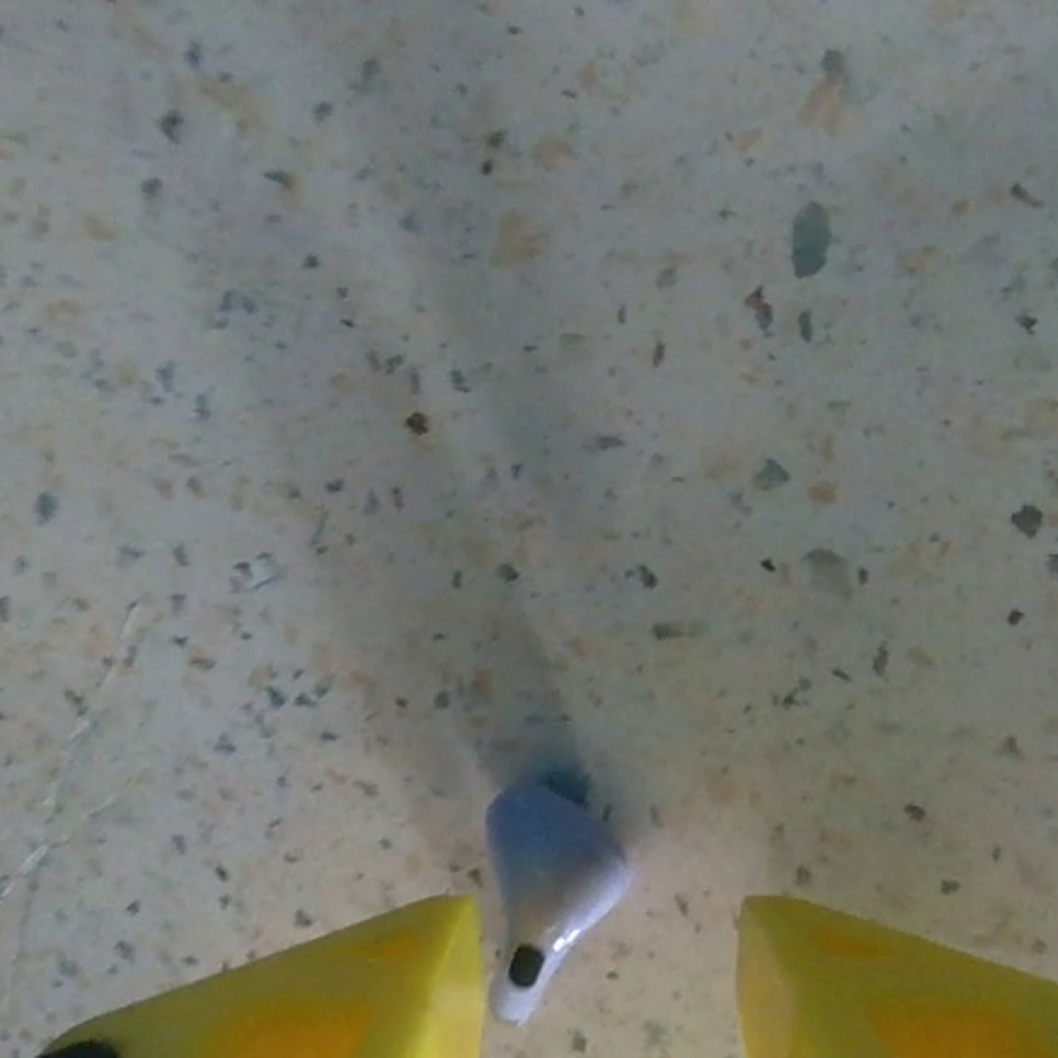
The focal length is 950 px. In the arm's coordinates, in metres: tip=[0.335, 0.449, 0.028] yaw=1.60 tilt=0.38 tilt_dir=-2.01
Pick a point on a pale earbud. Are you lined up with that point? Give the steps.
Pale earbud: at (550, 877)
Where the gripper would land: (624, 913)
Gap right in the image ≈ -0.007 m
Gap up in the image ≈ 0.005 m
Image right, in the arm's axes = (cos(yaw), sin(yaw)) = (cos(1.60), sin(1.60)) = (-0.029, 1.000)
Image up, in the arm's axes = (-sin(yaw), cos(yaw)) = (-1.000, -0.029)
Move = gap right × image right + gap up × image up = -0.007 × (-0.029, 1.000) + 0.005 × (-1.000, -0.029) = (-0.005, -0.007) m
Target = tip + move = (0.335, 0.449) + (-0.005, -0.007) = (0.330, 0.442) m
Length of the move = √((-0.005)² + (-0.007)²) = 0.009 m
Lined up (within 0.02 m)? 0.009 < 0.02, so yes
